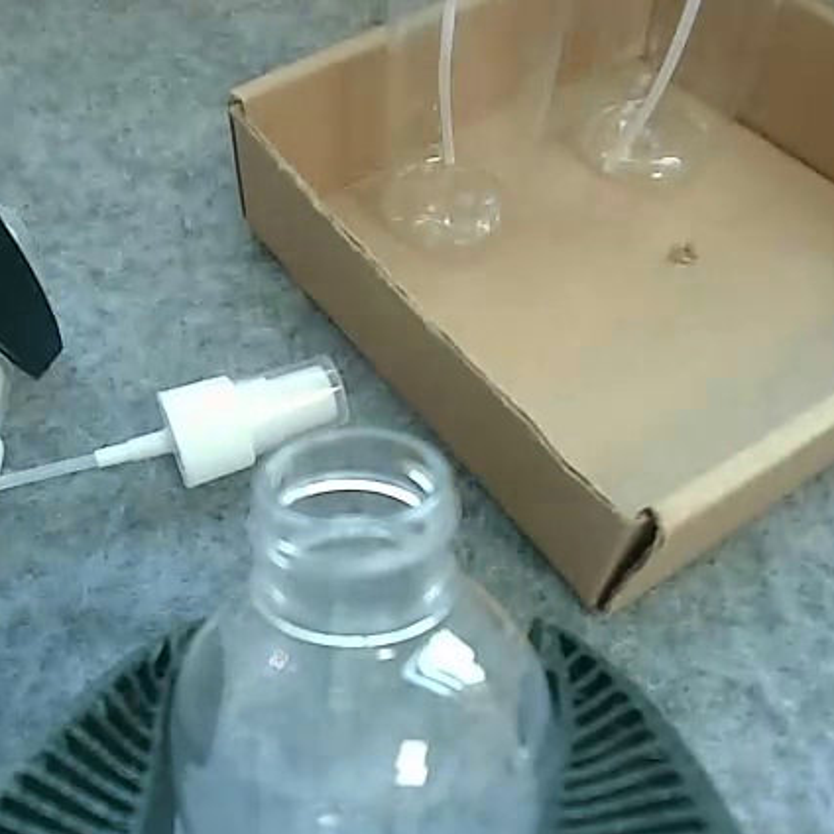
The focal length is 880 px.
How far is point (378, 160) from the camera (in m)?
0.258
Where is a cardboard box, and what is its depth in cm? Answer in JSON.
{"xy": [636, 398], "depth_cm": 22.1}
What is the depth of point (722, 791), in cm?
17.0
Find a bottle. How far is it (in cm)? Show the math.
Position in the image: (364, 732)
Edges: (178, 686), (545, 686)
Apparent size = 545 - 178 = 367 px
Actual size ~ 4.5 cm
Distance = focal length * actual size / apparent size = 880 * 4.5 / 367 = 10.8 cm
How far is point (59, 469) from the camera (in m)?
0.212
